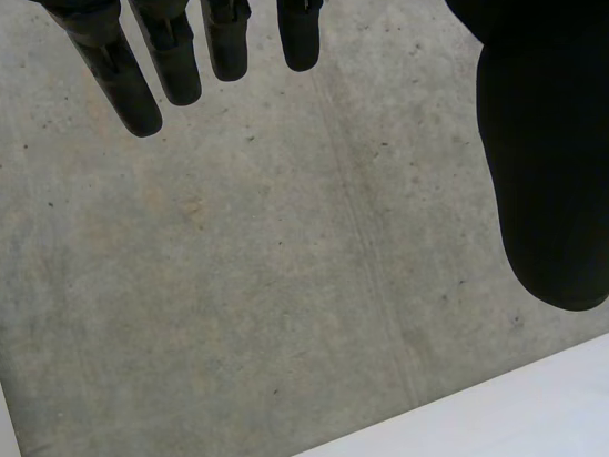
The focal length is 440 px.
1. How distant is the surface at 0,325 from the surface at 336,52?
25.9 inches
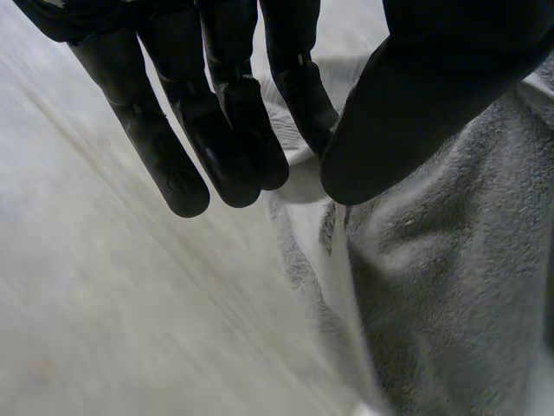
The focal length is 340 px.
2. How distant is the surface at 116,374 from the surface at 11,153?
16.7 inches
